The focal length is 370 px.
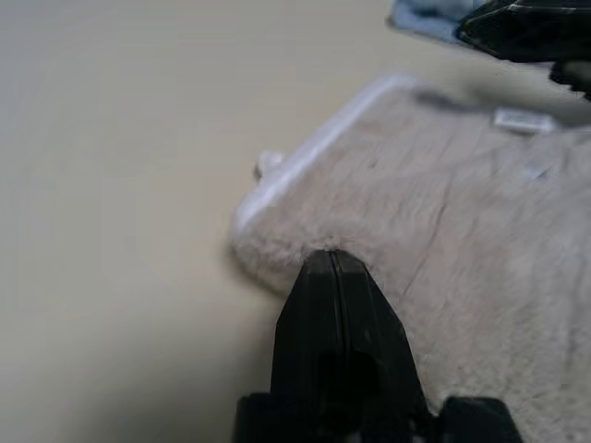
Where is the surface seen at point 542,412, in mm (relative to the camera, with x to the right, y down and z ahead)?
(88, 66, 128)

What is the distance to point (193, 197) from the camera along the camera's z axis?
0.184 meters

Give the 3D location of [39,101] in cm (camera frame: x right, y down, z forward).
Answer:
(-16.4, -8.0, 23.4)

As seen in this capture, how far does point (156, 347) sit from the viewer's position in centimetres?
13.1

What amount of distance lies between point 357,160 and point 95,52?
233mm

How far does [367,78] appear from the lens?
0.273m

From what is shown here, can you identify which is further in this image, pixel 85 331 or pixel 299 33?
pixel 299 33

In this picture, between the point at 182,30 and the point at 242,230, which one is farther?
the point at 182,30

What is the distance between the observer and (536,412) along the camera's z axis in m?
0.128

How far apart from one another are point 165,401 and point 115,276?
0.191 ft

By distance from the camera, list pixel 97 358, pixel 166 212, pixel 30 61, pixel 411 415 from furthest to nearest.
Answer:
1. pixel 30 61
2. pixel 166 212
3. pixel 97 358
4. pixel 411 415

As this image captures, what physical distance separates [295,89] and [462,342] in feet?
0.637

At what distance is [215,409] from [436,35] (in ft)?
1.172

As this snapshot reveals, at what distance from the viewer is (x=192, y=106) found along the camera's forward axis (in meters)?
0.237

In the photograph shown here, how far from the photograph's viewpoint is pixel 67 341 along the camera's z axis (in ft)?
0.435

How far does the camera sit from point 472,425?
80 mm

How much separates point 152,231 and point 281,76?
0.161 m

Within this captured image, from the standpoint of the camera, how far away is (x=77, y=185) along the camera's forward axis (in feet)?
0.609

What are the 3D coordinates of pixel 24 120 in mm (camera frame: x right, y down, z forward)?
(-163, -64, 220)

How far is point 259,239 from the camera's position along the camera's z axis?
6.14 inches

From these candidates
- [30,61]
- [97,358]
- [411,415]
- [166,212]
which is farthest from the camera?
[30,61]

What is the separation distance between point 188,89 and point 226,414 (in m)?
0.211

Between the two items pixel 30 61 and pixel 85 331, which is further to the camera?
pixel 30 61
